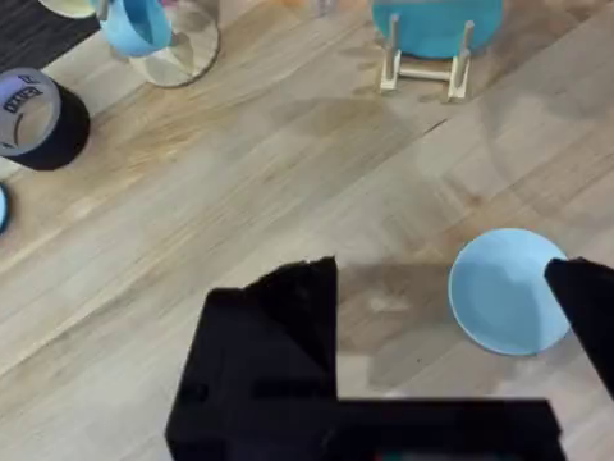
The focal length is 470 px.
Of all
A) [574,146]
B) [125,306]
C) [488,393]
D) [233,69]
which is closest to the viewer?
[488,393]

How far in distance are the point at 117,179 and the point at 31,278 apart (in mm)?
133

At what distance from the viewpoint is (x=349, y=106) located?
0.478 meters

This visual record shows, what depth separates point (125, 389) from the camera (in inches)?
18.14

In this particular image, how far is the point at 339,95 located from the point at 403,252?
6.93 inches

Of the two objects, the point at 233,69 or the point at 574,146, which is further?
the point at 233,69

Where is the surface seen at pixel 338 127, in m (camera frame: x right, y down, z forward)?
(0.033, -0.105, 0.476)

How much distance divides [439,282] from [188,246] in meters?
0.250

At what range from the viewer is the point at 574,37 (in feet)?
1.488

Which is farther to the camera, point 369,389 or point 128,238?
point 128,238

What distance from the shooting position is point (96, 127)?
52.0cm

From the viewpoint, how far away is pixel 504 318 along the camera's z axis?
1.349 feet

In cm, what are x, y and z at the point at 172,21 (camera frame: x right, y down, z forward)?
(-14.6, -22.8, 52.0)

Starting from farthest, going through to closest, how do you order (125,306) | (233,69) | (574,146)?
(233,69) > (125,306) > (574,146)

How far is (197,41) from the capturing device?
1.678 ft

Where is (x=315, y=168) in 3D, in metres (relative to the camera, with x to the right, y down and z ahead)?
(0.009, -0.063, 0.472)

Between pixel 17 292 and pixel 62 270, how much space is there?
52mm

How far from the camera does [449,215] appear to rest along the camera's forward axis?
1.448ft

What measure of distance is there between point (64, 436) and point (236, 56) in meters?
0.418

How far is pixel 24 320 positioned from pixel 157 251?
0.500 ft

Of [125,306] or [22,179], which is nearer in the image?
[125,306]

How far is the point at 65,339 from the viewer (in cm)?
48.0

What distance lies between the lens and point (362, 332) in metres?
0.434
